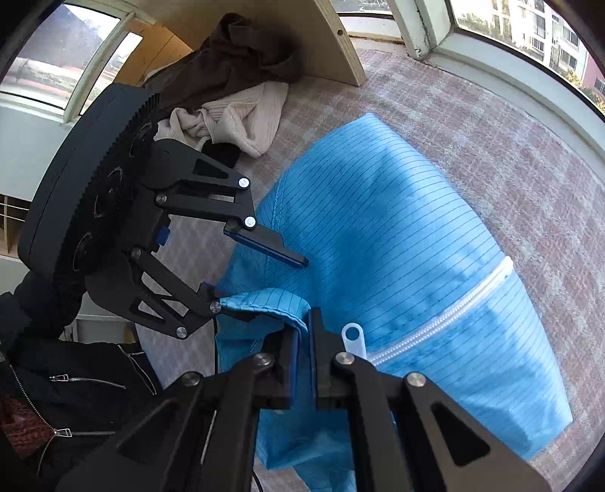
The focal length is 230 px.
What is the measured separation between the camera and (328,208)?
137mm

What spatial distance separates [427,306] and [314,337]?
0.053 meters

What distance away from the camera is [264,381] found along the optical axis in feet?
0.215

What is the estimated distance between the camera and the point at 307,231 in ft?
0.465

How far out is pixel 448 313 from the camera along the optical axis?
0.088 m

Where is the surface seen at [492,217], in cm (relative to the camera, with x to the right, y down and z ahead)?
(12.8, -2.4, 11.8)

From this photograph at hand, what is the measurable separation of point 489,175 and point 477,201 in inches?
0.96

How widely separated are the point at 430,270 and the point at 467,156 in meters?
0.108

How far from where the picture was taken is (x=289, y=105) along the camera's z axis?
0.232m

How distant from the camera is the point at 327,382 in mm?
65

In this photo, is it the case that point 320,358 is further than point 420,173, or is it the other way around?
point 420,173

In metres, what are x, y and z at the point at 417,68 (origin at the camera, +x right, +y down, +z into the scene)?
(0.114, -0.184, 0.156)

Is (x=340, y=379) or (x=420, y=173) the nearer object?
(x=340, y=379)

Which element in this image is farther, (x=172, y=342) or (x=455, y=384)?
(x=172, y=342)

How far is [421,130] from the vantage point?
152 mm

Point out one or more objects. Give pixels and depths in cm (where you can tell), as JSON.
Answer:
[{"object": "wooden board", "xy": [321, 34]}, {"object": "pinkish checked cover", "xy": [472, 113], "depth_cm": 12.7}, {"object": "brown garment", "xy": [235, 56]}, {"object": "light blue pinstriped jacket", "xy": [397, 219]}, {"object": "cream sweater", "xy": [242, 117]}]

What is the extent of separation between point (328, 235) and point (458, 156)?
11.8cm

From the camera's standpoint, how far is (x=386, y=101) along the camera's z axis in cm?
17.1
